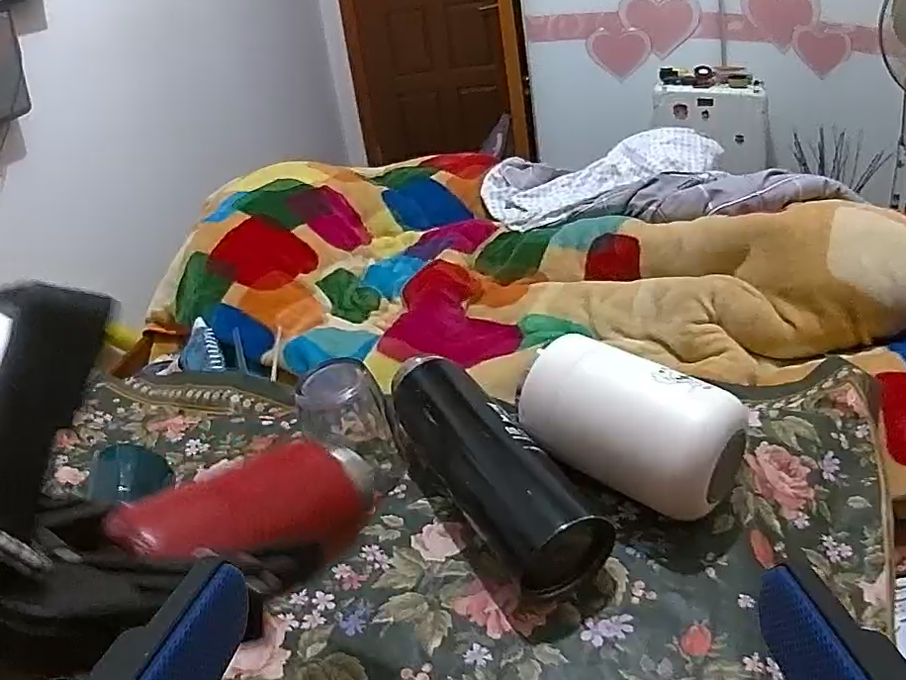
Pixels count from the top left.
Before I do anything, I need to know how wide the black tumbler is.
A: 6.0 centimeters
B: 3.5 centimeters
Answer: A: 6.0 centimeters
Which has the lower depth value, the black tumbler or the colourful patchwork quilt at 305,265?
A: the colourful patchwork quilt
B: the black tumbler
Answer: B: the black tumbler
